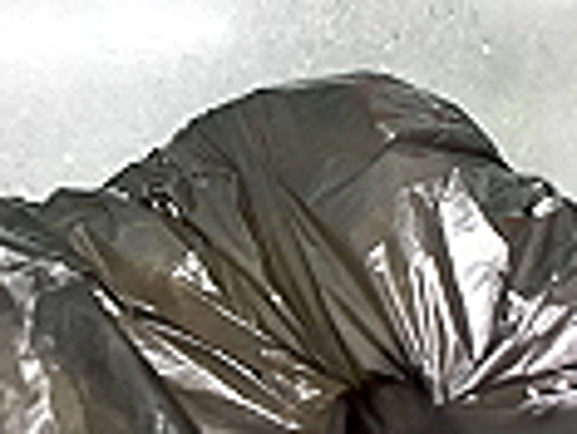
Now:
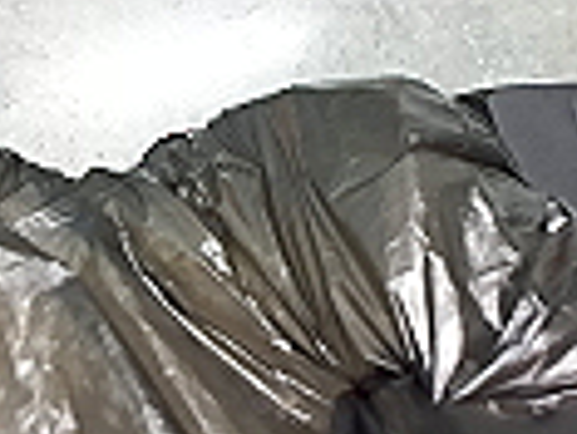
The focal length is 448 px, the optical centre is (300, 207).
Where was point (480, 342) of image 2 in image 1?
moved
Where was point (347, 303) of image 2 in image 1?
moved
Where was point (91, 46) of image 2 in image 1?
[53, 123]
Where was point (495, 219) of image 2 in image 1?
moved
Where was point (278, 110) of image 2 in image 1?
moved
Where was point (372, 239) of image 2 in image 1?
moved
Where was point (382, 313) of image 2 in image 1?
moved
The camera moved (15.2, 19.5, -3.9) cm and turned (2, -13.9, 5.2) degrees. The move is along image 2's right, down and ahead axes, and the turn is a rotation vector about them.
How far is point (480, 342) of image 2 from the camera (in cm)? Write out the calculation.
Match in image 1: it moved, so can't triangulate
Depth by eye: about 11.8 cm
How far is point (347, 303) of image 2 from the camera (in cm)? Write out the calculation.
Match in image 1: it moved, so can't triangulate
Depth by eye: about 12.3 cm
